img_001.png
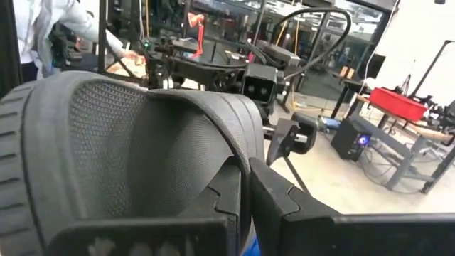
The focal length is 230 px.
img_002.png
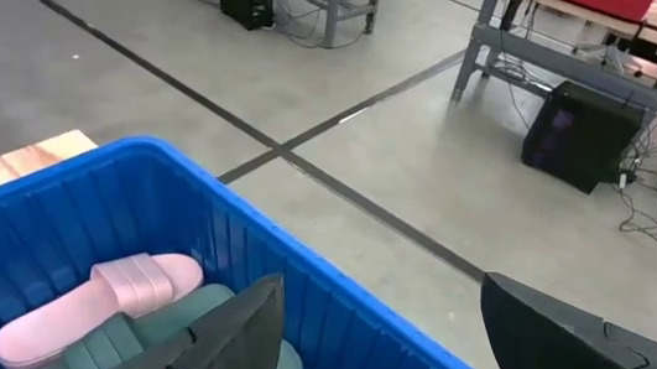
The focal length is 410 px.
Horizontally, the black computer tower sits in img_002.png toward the right.
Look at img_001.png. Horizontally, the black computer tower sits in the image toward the right.
